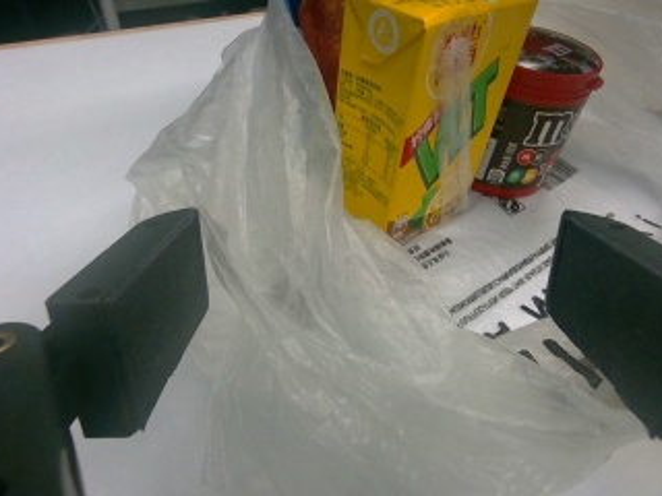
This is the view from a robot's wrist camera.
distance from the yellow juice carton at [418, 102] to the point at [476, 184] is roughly 0.107m
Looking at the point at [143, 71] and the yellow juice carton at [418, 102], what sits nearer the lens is the yellow juice carton at [418, 102].
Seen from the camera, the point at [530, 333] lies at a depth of 0.153m.
